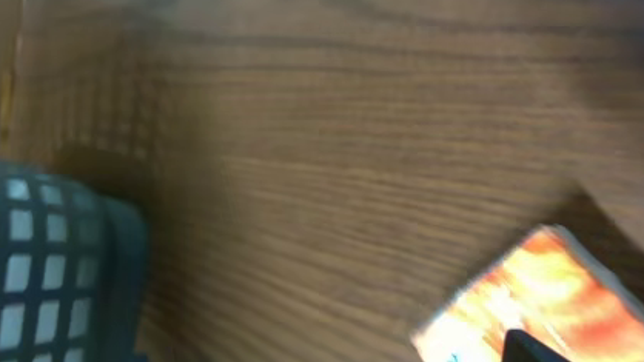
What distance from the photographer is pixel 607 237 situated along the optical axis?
18.8 centimetres

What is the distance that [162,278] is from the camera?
1.226 feet

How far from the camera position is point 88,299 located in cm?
34.6

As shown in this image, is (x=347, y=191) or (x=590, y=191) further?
(x=347, y=191)

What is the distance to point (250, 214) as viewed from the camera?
318mm

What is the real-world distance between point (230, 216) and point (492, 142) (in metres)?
0.179

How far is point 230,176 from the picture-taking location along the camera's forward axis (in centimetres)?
33.5

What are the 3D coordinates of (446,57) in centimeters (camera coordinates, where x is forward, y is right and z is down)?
(24.1, 5.9, -5.8)

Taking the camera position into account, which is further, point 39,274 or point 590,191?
point 39,274

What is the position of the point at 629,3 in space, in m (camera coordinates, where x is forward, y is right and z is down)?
(0.193, 0.116, -0.067)

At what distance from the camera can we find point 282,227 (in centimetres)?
29.9

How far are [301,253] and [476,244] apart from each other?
10.5 centimetres

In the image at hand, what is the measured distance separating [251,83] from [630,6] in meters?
0.214

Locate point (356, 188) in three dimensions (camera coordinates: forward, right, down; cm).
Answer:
(26.6, 1.8, 0.4)

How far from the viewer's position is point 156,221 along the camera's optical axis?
0.389m

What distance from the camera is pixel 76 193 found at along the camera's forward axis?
35.7 centimetres

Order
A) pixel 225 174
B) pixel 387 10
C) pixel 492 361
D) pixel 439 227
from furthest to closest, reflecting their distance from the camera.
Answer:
pixel 225 174, pixel 387 10, pixel 439 227, pixel 492 361

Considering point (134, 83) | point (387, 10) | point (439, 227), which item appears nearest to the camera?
point (439, 227)

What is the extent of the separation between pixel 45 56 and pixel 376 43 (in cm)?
47.2

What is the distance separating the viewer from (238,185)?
329mm

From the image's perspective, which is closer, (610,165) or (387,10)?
(610,165)

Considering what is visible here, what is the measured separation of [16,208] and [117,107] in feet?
0.547

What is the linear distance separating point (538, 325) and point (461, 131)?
0.094 meters
